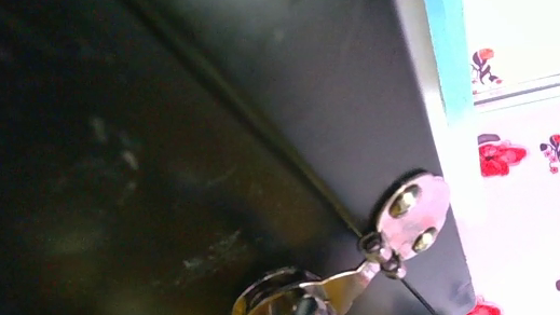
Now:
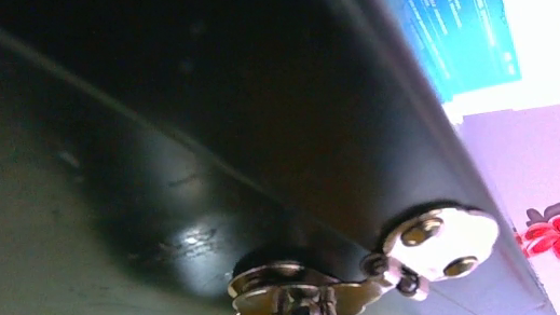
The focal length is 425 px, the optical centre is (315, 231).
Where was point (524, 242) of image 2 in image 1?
out of view
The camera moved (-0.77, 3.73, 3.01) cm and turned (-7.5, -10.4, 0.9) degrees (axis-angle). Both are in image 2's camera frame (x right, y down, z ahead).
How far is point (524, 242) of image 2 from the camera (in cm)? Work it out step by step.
In image 1: out of view, so can't triangulate
Estimated depth ~ 63.3 cm
